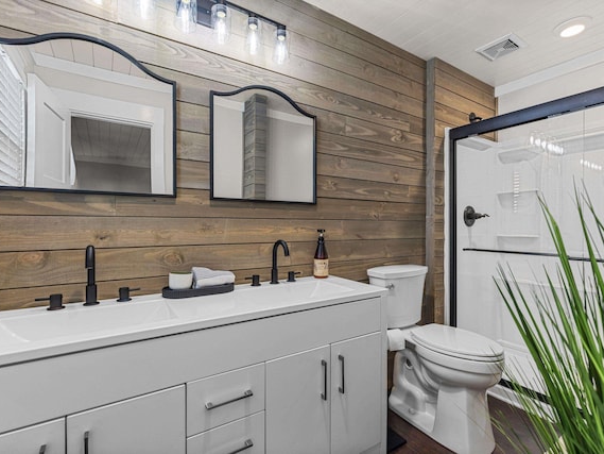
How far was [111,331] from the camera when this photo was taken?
38.2 inches

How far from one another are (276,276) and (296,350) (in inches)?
19.4

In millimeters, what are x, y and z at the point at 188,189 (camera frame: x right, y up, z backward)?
(-513, 168, -1552)

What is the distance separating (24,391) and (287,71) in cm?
171

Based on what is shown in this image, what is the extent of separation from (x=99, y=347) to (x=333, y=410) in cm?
94

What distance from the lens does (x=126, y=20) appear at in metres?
1.41

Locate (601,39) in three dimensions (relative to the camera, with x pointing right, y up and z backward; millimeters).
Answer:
(1936, 1207, -2179)

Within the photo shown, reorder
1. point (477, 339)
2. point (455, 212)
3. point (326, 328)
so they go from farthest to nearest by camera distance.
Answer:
point (455, 212) > point (477, 339) > point (326, 328)

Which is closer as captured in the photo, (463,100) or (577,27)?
(577,27)

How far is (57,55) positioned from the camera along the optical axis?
1277 millimetres

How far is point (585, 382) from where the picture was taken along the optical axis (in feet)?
1.40

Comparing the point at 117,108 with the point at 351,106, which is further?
the point at 351,106

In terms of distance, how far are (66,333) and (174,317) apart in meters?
0.35

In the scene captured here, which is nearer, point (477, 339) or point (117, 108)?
point (117, 108)

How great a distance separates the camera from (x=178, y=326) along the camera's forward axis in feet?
3.41

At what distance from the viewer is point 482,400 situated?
1697mm

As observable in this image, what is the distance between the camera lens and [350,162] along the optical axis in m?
2.11

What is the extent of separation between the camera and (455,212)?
2.49 metres

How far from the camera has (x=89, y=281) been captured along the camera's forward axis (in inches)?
50.3

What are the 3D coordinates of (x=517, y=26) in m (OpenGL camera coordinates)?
(1.33, 1.23, -2.08)

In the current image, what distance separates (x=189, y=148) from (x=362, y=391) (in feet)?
4.37

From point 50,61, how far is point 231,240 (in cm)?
98

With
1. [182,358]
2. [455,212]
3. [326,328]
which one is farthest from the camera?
[455,212]
